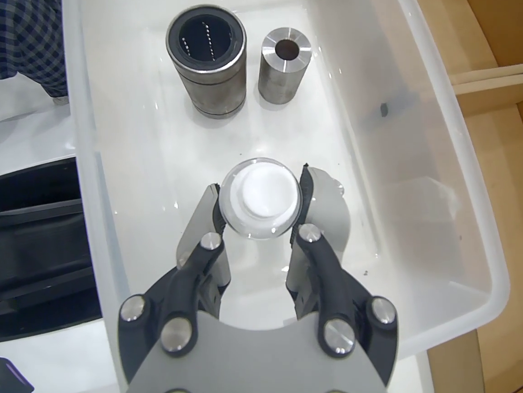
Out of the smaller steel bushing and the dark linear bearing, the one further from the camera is the smaller steel bushing.
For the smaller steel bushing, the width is 4 centimeters.
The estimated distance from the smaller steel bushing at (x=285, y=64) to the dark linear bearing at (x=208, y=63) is 6 centimeters.
